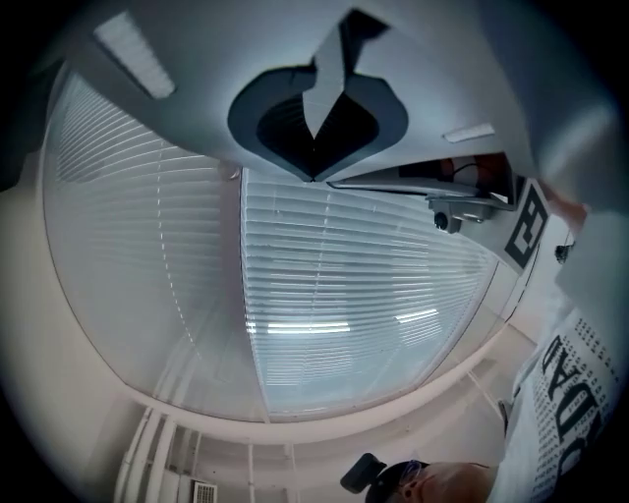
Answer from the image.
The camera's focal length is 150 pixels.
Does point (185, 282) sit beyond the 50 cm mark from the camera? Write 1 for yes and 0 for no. 0
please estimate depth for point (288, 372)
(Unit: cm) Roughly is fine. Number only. 35
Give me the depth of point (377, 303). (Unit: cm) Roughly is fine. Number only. 31
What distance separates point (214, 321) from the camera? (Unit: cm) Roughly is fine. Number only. 27
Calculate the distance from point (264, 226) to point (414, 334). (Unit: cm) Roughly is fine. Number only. 54
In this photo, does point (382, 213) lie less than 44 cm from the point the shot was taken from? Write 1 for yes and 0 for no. 1
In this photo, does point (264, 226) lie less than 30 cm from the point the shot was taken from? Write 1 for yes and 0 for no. 1
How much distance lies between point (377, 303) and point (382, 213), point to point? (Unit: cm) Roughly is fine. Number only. 20
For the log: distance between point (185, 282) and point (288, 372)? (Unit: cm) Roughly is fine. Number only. 35
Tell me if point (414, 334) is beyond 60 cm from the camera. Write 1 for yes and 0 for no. 0
